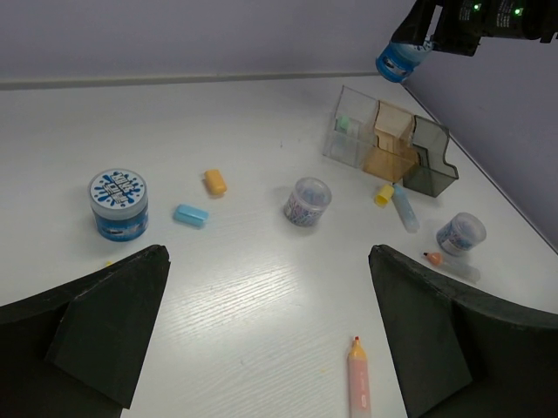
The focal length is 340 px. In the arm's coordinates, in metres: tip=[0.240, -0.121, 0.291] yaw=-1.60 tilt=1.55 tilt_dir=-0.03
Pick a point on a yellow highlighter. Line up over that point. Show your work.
Yellow highlighter: at (215, 185)
Spot straight below the gripper: (204, 384)
Offset right in the picture ≈ -0.020 m (measured in the arm's xy plane; from this camera angle, the point appears right of the landing spot)
Offset up in the picture ≈ 0.265 m
Picture right, in the arm's axes = (cos(yaw), sin(yaw)) = (cos(-1.60), sin(-1.60)) = (-0.029, -1.000)
Picture up, in the arm's axes = (-sin(yaw), cos(yaw)) = (1.000, -0.029)
Move = offset right × picture right + offset up × picture up = -0.020 × (-0.029, -1.000) + 0.265 × (1.000, -0.029) = (0.266, 0.012) m
Goal = tip + move = (0.240, -0.121) + (0.266, 0.012) = (0.506, -0.109) m
Length of the move = √(0.266² + 0.012²) = 0.266 m
Lined up before the move (within 0.02 m)? 0.266 ≥ 0.02, so no
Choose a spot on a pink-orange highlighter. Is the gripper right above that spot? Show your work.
Pink-orange highlighter: at (359, 387)
Spot straight below the gripper: (204, 384)
Offset right in the picture ≈ 0.180 m
Offset up in the picture ≈ 0.003 m
Picture right, in the arm's axes = (cos(yaw), sin(yaw)) = (cos(-1.60), sin(-1.60)) = (-0.029, -1.000)
Picture up, in the arm's axes = (-sin(yaw), cos(yaw)) = (1.000, -0.029)
Move = offset right × picture right + offset up × picture up = 0.180 × (-0.029, -1.000) + 0.003 × (1.000, -0.029) = (-0.002, -0.180) m
Goal = tip + move = (0.240, -0.121) + (-0.002, -0.180) = (0.238, -0.301) m
Length of the move = √((-0.002)² + (-0.180)²) = 0.180 m
Lined up (within 0.02 m)? 0.180 ≥ 0.02, so no
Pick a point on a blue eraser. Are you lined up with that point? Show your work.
Blue eraser: at (190, 215)
Spot straight below the gripper: (204, 384)
Offset right in the picture ≈ -0.047 m
Offset up in the picture ≈ 0.204 m
Picture right, in the arm's axes = (cos(yaw), sin(yaw)) = (cos(-1.60), sin(-1.60)) = (-0.029, -1.000)
Picture up, in the arm's axes = (-sin(yaw), cos(yaw)) = (1.000, -0.029)
Move = offset right × picture right + offset up × picture up = -0.047 × (-0.029, -1.000) + 0.204 × (1.000, -0.029) = (0.205, 0.041) m
Goal = tip + move = (0.240, -0.121) + (0.205, 0.041) = (0.445, -0.080) m
Length of the move = √(0.205² + 0.041²) = 0.209 m
Lined up (within 0.02 m)? 0.209 ≥ 0.02, so no
